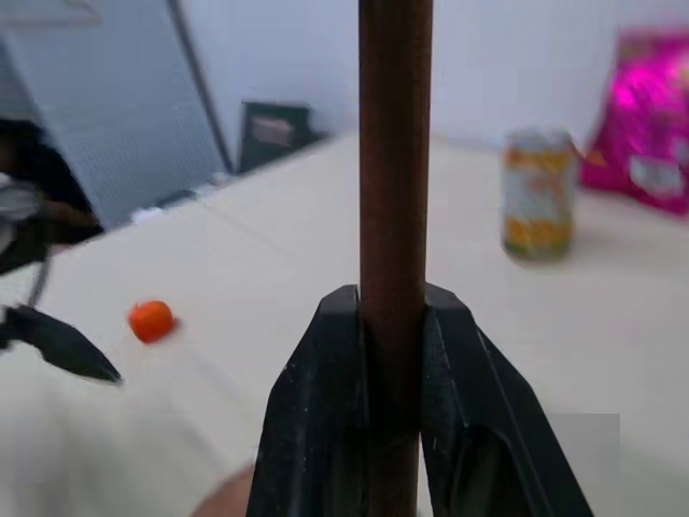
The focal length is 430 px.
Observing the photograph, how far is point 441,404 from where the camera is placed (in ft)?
0.21

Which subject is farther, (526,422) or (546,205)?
(546,205)

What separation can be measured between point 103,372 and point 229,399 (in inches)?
5.72

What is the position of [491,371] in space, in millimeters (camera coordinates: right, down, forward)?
(24, 18, 65)

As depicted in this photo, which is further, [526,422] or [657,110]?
[657,110]

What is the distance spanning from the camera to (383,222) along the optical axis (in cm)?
7.3

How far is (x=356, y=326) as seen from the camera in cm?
7.3

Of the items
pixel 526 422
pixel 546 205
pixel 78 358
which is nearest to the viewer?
pixel 526 422

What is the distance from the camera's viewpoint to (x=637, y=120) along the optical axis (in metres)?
0.45

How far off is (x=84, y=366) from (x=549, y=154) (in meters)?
0.38

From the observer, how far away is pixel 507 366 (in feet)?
0.22

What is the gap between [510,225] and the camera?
0.41 meters

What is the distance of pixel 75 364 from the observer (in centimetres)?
22.1

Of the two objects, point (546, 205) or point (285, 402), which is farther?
point (546, 205)

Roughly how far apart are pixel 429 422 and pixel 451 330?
0.052 ft

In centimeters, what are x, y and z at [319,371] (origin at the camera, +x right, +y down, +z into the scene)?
(-0.3, 1.7, 6.4)

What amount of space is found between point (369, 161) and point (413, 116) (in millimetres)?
10

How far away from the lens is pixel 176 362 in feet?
1.33

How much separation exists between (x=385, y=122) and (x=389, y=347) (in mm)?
39

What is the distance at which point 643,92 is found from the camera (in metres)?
0.44

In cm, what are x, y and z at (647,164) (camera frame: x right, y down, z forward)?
(33.1, -9.9, 45.1)

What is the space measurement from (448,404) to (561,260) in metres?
0.42

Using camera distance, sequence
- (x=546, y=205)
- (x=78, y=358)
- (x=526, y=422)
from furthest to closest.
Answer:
(x=546, y=205)
(x=78, y=358)
(x=526, y=422)
